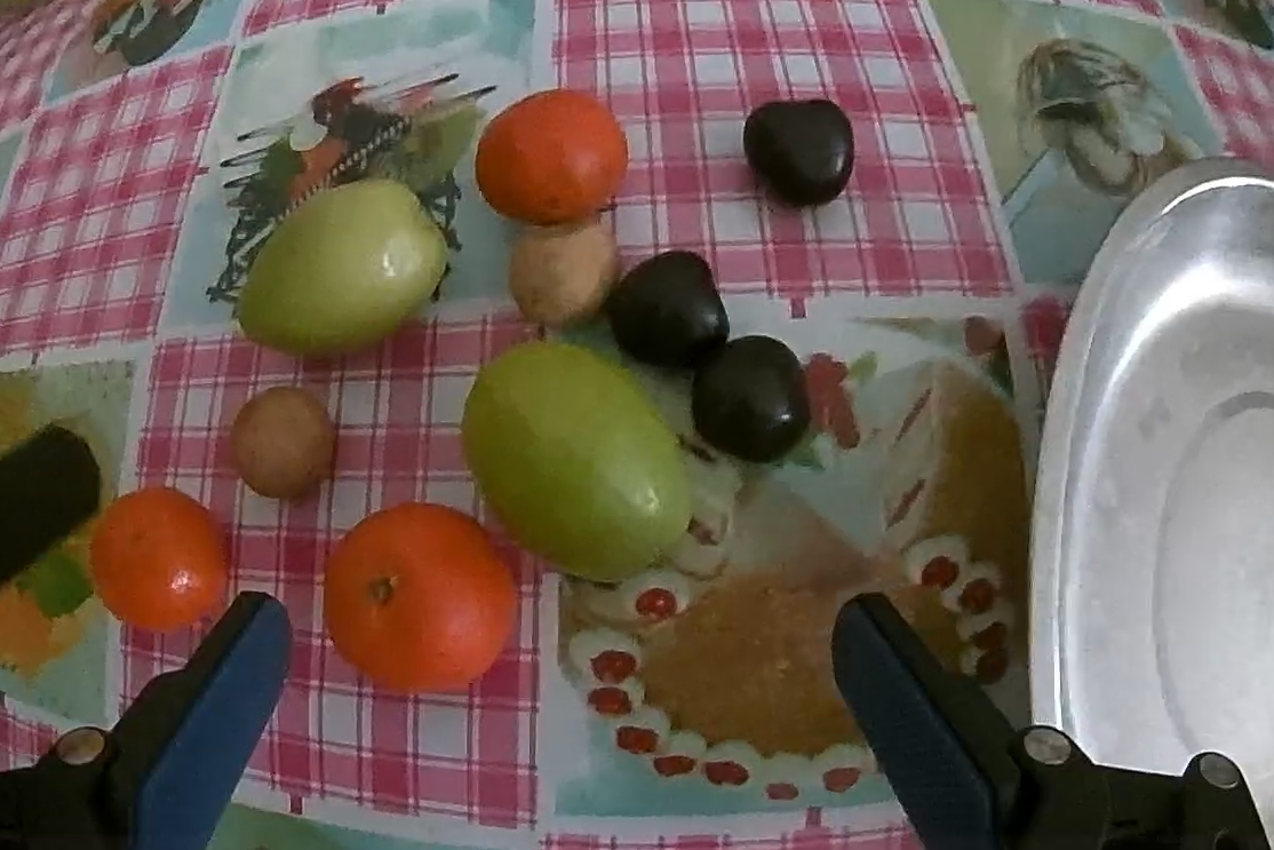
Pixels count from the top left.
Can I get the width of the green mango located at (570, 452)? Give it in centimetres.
About 4.9 cm.
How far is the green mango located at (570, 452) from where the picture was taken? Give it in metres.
0.126 m from the camera.
